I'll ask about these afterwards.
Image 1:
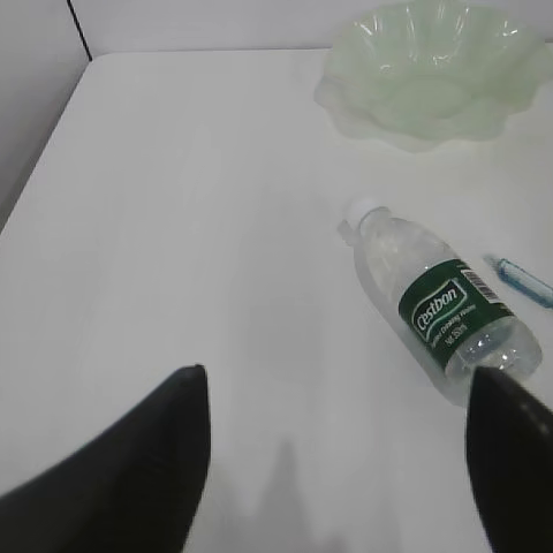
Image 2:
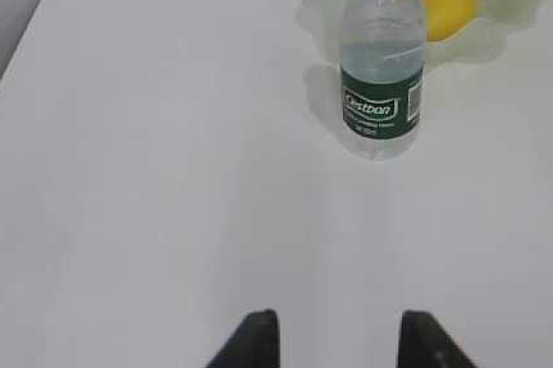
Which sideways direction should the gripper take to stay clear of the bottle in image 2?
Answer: Left
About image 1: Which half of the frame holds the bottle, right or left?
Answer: Right
